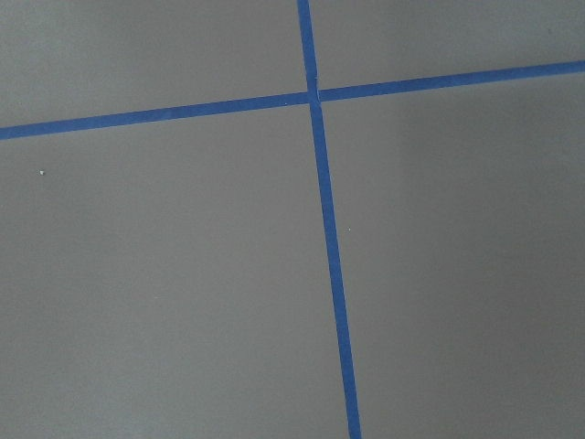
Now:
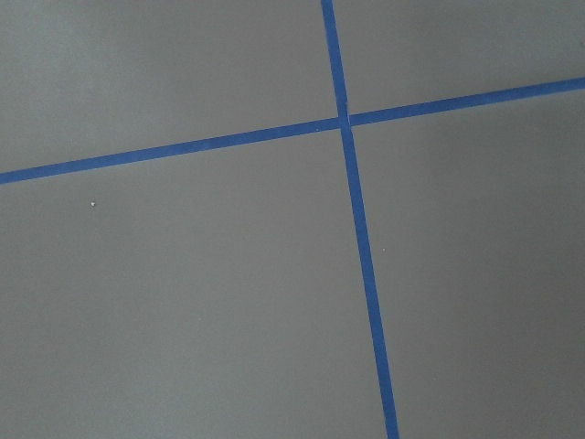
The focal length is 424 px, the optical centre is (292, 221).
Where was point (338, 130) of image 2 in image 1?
[307, 105]
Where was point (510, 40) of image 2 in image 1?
[482, 22]
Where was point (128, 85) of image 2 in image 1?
[84, 46]
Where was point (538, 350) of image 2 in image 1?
[497, 333]
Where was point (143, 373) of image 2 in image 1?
[93, 354]
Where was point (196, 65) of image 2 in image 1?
[158, 28]
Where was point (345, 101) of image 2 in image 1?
[315, 75]
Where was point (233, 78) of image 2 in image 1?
[198, 44]
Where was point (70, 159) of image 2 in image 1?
[18, 123]
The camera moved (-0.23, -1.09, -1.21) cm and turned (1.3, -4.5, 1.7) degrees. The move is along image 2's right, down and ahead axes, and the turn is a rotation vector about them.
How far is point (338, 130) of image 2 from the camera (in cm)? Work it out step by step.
Same point in image 1: (307, 105)
Lens distortion: small
Without the rotation = (307, 105) rotated by (-1.3, 4.5, -1.7) degrees = (337, 114)
Shift in y = 114 − 130 = -16 px
Pixels from centre = 114 − 221 = -107 px
Depth = (focal length × move down − pixels from centre × move ahead) / shift = (424 × (-1.09) − (-107) × (-1.21)) / (-16) = (-462.16 − 129.47) / (-16) = -591.63 / (-16) = 37.0 cm
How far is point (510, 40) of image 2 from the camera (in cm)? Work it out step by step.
Same point in image 1: (482, 22)
Lens distortion: small
Without the rotation = (482, 22) rotated by (-1.3, 4.5, -1.7) degrees = (515, 20)
Shift in y = 20 − 40 = -20 px
Pixels from centre = 20 − 221 = -201 px
Depth = (focal length × move down − pixels from centre × move ahead) / shift = (424 × (-1.09) − (-201) × (-1.21)) / (-20) = (-462.16 − 243.21) / (-20) = -705.37 / (-20) = 35.3 cm
